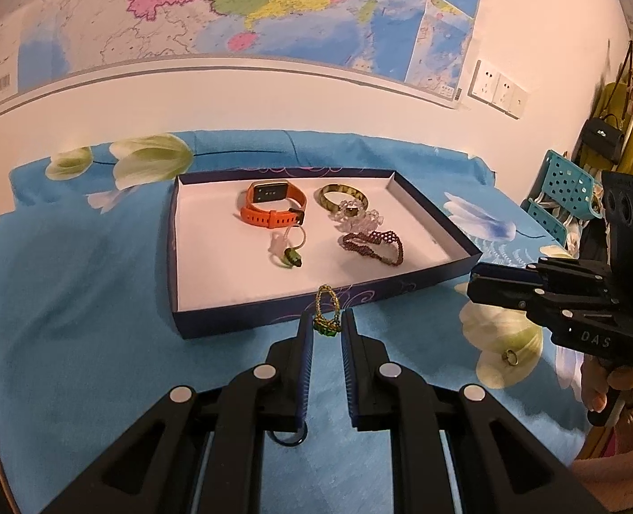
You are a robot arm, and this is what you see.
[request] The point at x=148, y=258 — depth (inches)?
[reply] 8.2 in
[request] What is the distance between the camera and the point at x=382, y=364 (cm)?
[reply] 8.2 cm
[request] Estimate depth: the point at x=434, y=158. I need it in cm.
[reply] 49.8 cm
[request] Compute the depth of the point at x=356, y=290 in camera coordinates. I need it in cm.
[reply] 20.0 cm
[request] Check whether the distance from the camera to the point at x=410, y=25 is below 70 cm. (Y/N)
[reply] Y
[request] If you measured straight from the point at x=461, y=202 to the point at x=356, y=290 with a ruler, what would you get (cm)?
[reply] 32.8 cm
